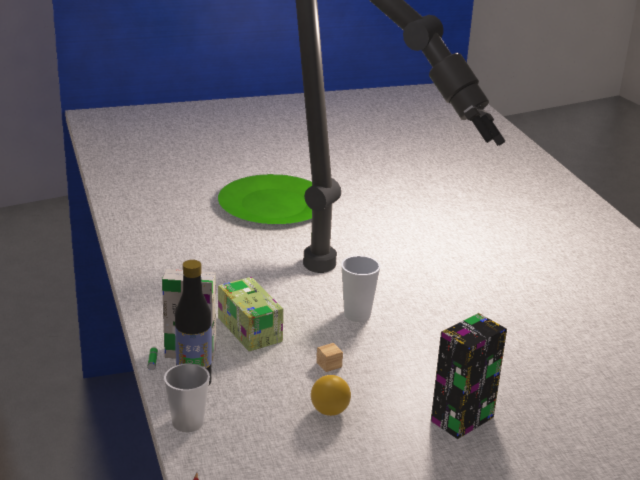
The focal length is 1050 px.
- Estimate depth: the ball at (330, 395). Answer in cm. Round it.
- 169 centimetres.
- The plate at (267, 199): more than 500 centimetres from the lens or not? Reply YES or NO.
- NO.
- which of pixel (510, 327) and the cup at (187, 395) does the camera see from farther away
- Pixel (510, 327).
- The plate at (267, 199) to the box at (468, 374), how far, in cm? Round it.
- 91 centimetres.
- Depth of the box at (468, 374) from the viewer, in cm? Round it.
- 163 centimetres.
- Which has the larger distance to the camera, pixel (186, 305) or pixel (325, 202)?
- Pixel (325, 202).
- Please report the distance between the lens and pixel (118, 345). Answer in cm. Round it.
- 326 centimetres.
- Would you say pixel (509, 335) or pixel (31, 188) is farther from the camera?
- Pixel (31, 188).
